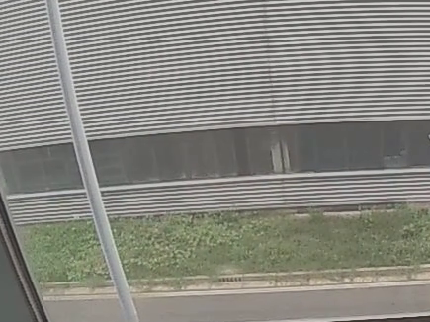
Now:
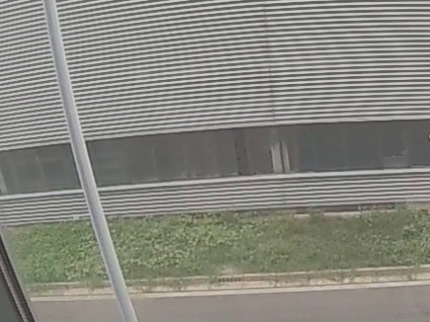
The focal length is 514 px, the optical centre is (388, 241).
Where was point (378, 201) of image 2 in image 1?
[378, 193]
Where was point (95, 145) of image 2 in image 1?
[97, 145]
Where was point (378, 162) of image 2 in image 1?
[378, 156]
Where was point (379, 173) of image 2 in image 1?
[379, 166]
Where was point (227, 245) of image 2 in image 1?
[232, 236]
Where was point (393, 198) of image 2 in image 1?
[393, 190]
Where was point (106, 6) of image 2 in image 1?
[115, 4]
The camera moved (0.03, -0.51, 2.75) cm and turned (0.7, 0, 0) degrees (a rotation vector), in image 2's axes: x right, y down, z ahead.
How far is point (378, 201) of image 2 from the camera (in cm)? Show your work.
Match in image 1: (378, 193)
Lens distortion: small
Corrected for the turn = (378, 193) rotated by (-0.7, 0, 0) degrees = (378, 199)
Disparity in y = 199 − 201 = -2 px, too small to triangulate
Estimated depth ≈ 82.1 cm
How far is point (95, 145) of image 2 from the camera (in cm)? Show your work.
Match in image 1: (97, 145)
Lens distortion: too large to triangulate
Estimated depth ≈ 73.4 cm
